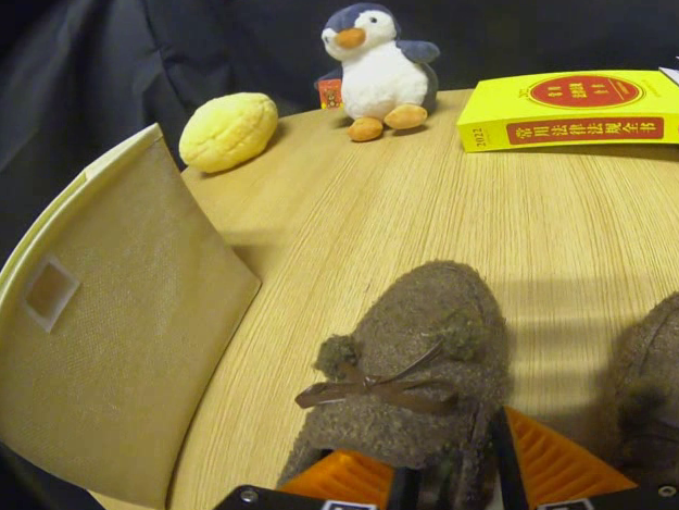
- range the surface at (304, 509) to the surface at (612, 371): 0.176 meters.
- line length the thick yellow book seen at (581, 111) to the wooden table seen at (581, 224): 0.142 meters.
- camera-to-surface at (488, 259) distance: 0.237 meters.
